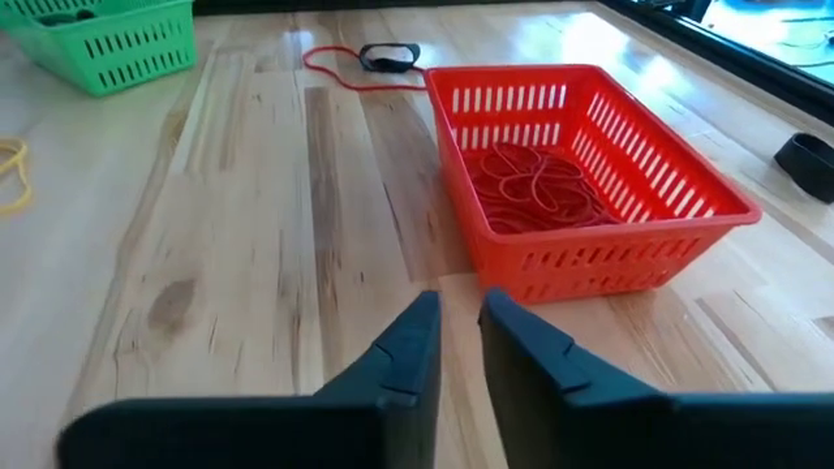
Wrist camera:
Centering the tool tip on the red basket @ (589, 183) calls for a sideways translation of 9 cm right.
